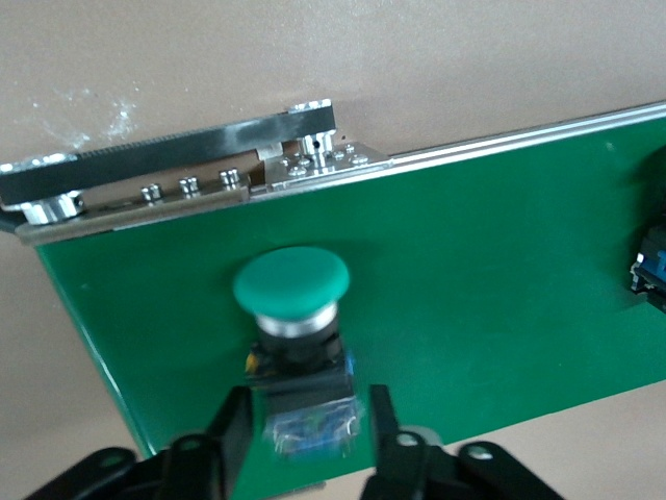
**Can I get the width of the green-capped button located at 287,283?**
Roughly 2.8 centimetres.

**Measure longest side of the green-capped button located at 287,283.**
Estimated 4.2 centimetres.

